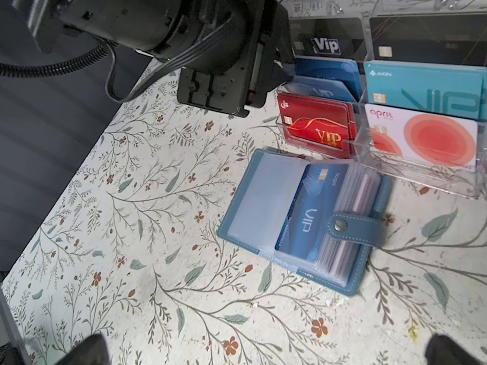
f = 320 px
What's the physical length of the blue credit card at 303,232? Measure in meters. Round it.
0.09 meters
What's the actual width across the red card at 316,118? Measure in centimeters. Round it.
5 centimeters
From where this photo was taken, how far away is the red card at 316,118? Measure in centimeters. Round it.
32 centimeters
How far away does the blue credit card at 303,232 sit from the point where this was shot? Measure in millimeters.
284 millimeters
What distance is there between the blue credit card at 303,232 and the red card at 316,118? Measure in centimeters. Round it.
10 centimeters
